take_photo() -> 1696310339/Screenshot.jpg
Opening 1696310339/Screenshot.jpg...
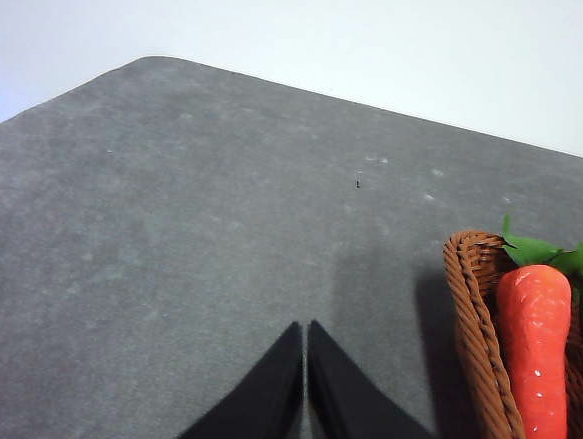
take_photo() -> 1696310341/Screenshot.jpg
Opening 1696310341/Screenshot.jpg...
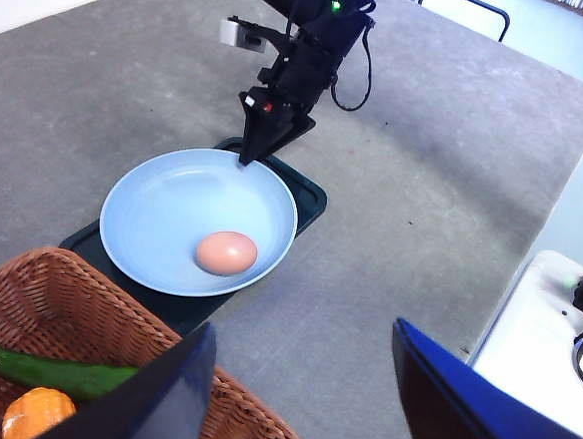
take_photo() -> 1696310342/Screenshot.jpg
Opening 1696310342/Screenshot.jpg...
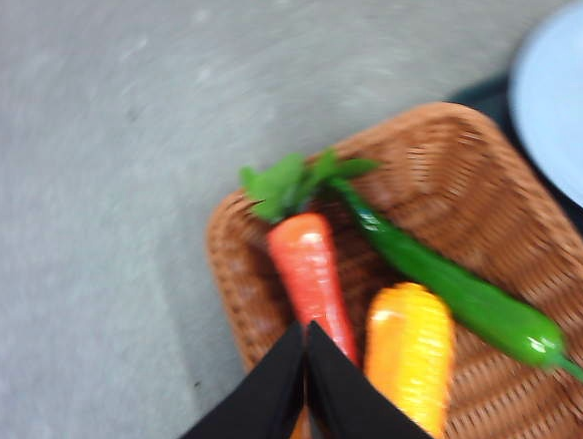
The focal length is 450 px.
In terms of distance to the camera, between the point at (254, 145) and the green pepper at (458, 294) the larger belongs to the point at (254, 145).
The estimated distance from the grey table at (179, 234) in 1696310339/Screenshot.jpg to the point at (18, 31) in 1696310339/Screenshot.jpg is 24.4 inches.
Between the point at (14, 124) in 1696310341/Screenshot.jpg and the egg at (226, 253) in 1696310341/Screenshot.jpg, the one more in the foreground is the egg at (226, 253) in 1696310341/Screenshot.jpg.
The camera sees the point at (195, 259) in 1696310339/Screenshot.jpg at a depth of 13.2 inches.
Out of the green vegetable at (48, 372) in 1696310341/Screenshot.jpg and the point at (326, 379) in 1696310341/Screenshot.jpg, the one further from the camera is the point at (326, 379) in 1696310341/Screenshot.jpg.
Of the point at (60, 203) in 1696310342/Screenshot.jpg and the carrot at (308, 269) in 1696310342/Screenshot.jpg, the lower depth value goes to the carrot at (308, 269) in 1696310342/Screenshot.jpg.
